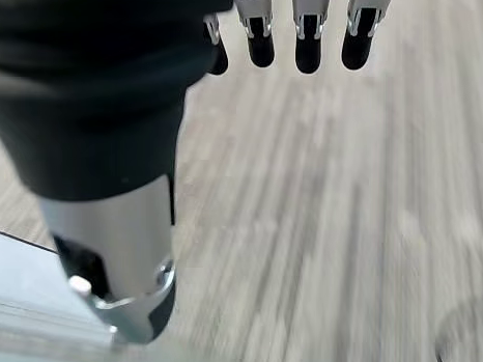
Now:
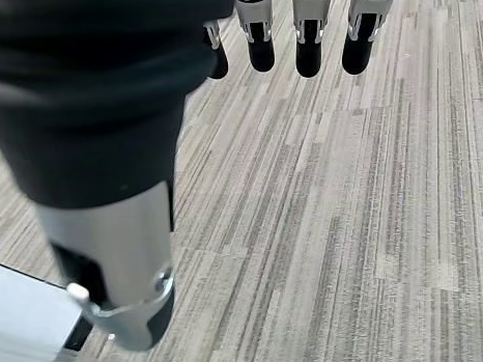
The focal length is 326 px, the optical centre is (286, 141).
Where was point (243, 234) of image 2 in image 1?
[270, 209]
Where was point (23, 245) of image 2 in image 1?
hidden
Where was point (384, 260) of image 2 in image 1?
[405, 219]
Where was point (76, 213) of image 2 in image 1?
on the gripper
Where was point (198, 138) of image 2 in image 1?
[216, 126]
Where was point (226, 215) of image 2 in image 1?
[253, 194]
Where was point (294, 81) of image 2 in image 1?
hidden
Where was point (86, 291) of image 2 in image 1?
on the gripper
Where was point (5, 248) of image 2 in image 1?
hidden
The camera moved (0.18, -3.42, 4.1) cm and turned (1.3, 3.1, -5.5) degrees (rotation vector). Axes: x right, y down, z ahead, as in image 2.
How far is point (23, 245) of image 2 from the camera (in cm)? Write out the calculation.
Same point in image 1: hidden, so can't triangulate
Depth by eye ~ 100.0 cm
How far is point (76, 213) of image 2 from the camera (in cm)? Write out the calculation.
Same point in image 1: it moves with the camera, so can't triangulate
Depth by eye ~ 5.6 cm
